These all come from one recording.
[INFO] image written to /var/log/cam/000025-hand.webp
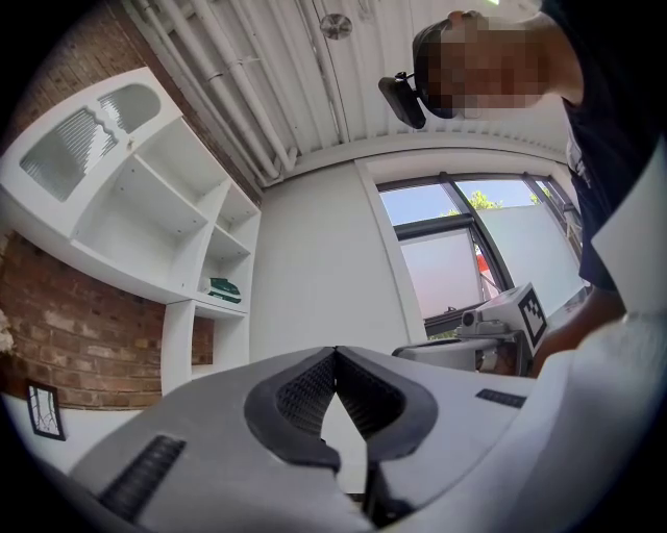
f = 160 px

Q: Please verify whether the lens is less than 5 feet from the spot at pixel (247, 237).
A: Yes.
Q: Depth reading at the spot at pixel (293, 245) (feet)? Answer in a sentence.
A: Along the camera's viewing axis, the spot at pixel (293, 245) is 4.1 feet out.
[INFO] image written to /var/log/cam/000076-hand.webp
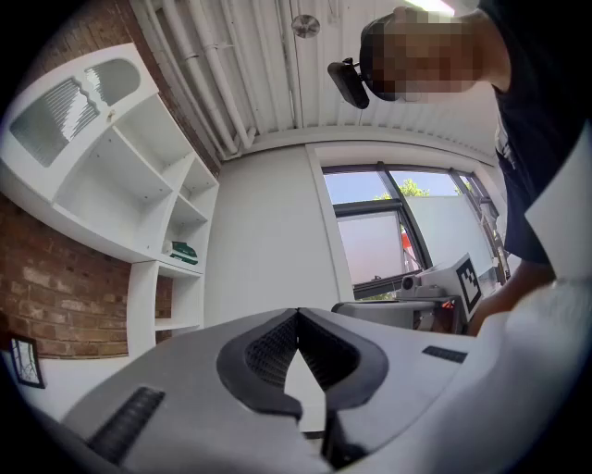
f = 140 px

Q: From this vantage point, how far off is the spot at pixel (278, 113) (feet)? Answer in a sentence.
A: From the lens, the spot at pixel (278, 113) is about 4.5 feet away.
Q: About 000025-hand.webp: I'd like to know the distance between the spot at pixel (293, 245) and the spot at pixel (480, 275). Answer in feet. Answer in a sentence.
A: In the real scene, the spot at pixel (293, 245) and the spot at pixel (480, 275) are separated by 5.9 feet, point to point.
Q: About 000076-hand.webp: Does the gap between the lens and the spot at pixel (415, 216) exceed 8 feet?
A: No.
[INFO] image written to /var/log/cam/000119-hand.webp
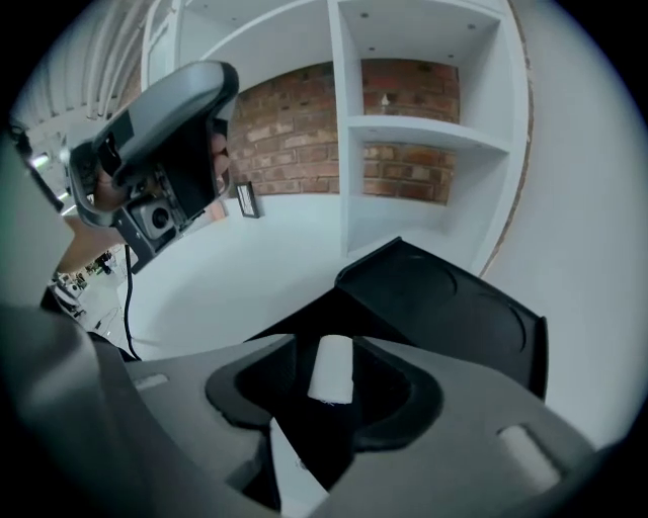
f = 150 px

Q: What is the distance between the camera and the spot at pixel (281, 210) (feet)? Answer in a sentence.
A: The image puts the spot at pixel (281, 210) at a depth of 2.0 feet.
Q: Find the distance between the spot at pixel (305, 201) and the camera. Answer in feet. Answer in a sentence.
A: Along the camera's viewing axis, the spot at pixel (305, 201) is 1.8 feet out.
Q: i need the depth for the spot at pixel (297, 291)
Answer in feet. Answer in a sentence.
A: The camera is separated from the spot at pixel (297, 291) by 0.9 feet.
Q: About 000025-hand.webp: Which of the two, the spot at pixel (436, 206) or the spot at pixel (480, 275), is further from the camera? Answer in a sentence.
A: Comparing how far the spot at pixel (436, 206) and the spot at pixel (480, 275) are from the camera, the farther is the spot at pixel (436, 206).
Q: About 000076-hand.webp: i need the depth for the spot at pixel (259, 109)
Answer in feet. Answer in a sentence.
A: The estimated depth of the spot at pixel (259, 109) from the camera is 4.3 feet.
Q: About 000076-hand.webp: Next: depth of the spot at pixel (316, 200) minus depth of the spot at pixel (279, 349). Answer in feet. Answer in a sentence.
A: The spot at pixel (316, 200) sits deeper in the scene than the spot at pixel (279, 349), by 3.8 feet.
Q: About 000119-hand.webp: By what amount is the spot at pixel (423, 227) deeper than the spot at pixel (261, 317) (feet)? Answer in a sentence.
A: From the camera, the spot at pixel (423, 227) is more distant than the spot at pixel (261, 317) by 0.7 feet.
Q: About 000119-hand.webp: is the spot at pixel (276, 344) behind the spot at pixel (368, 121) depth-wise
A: No.
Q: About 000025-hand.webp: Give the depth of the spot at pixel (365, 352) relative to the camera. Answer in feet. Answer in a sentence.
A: The z-distance from the camera to the spot at pixel (365, 352) is 0.3 feet.
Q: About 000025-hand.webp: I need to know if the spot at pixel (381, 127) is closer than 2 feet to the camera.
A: No.
